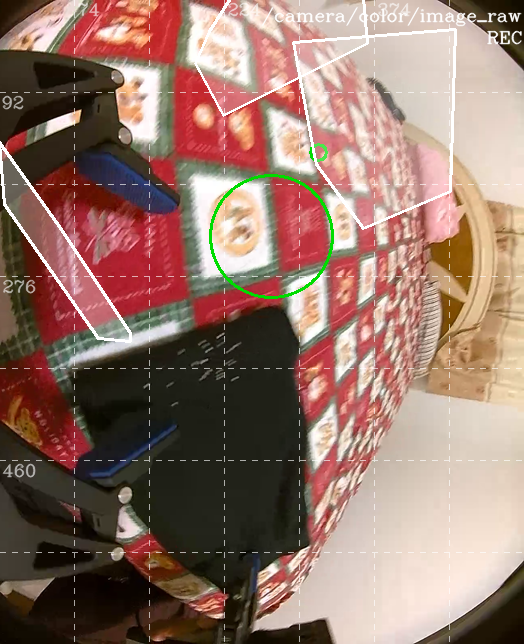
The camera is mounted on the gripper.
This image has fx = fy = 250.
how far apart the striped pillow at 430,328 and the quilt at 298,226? 1456 mm
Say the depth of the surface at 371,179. 380 mm
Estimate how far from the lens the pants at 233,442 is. 163 mm
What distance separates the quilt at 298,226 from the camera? 232 mm
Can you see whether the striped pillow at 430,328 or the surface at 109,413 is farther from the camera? the striped pillow at 430,328
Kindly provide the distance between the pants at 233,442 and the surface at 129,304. 120 mm
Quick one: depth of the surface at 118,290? 121 mm
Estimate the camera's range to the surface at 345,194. 301 mm
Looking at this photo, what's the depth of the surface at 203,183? 150 mm
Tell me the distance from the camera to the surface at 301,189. 231 mm
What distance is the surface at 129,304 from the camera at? 127 mm
